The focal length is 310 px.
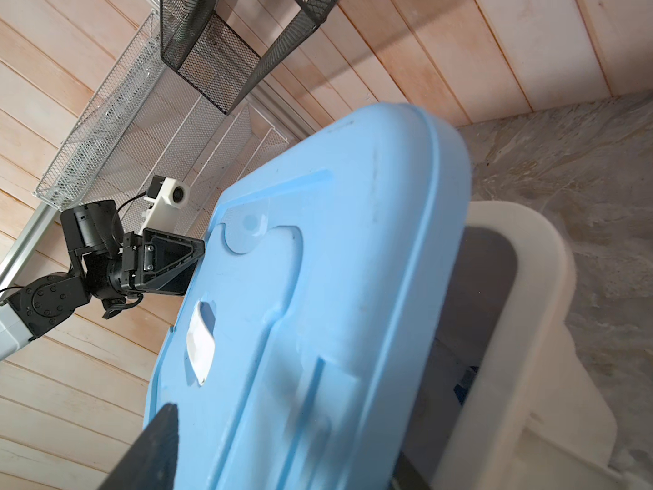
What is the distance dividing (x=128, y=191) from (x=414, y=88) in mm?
530

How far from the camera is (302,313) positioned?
0.320ft

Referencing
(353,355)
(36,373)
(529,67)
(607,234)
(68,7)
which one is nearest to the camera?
(353,355)

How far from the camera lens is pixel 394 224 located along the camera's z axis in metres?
0.080

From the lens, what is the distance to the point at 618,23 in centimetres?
29.9

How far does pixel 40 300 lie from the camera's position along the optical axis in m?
0.310

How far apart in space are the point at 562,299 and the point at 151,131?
64.9 centimetres

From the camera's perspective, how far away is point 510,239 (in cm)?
13.3

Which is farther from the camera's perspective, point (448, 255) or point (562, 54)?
point (562, 54)

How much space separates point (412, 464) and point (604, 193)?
0.319 metres

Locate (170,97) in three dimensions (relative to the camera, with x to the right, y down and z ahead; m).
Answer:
(-0.312, -0.278, 0.556)

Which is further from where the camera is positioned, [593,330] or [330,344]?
[593,330]

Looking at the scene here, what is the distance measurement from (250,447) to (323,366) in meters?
0.041

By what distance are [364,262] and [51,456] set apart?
889 mm

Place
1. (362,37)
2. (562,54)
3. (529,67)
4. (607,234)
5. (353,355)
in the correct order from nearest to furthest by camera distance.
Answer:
1. (353,355)
2. (607,234)
3. (562,54)
4. (529,67)
5. (362,37)

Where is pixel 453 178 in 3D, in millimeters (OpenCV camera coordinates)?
(29, -15, 82)

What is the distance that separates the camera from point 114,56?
20.26 inches

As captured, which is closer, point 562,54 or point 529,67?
point 562,54

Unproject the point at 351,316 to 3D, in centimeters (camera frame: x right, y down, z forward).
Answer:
(0.5, 1.7, 7.8)

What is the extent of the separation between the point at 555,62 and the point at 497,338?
336 mm

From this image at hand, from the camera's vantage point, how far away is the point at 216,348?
0.151 m

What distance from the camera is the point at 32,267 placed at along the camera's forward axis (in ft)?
1.615

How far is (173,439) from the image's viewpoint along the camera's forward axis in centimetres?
7.8
